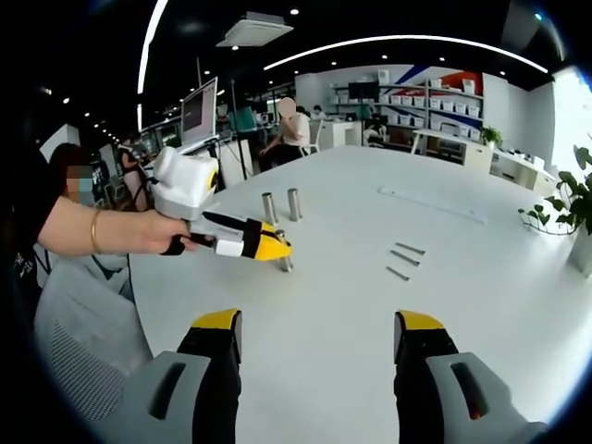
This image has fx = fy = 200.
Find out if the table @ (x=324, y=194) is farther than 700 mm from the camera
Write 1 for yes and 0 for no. 0
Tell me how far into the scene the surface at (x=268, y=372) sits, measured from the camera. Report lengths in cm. Around 15.3 cm.
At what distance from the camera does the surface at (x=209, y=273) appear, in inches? Around 11.1 in.
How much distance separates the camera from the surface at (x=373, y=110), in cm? Around 451.8 cm.
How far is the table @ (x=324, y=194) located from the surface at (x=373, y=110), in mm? Around 5370 mm.
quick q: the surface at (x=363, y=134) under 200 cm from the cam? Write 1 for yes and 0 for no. 0
